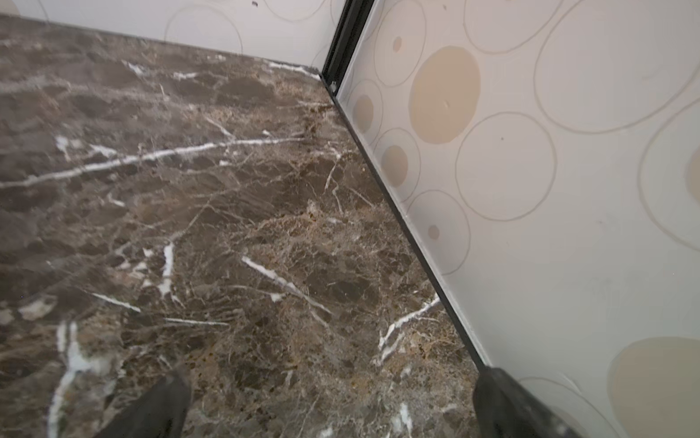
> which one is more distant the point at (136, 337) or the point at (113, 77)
point at (113, 77)
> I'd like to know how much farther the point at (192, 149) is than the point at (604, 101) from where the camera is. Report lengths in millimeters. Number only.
39
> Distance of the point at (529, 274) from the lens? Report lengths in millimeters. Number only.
304
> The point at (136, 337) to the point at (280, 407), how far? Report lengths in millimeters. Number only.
101
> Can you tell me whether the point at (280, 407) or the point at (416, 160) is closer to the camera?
point at (280, 407)
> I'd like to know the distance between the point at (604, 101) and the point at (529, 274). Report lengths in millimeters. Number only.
152
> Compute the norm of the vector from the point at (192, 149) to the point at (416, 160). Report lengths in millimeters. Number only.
274
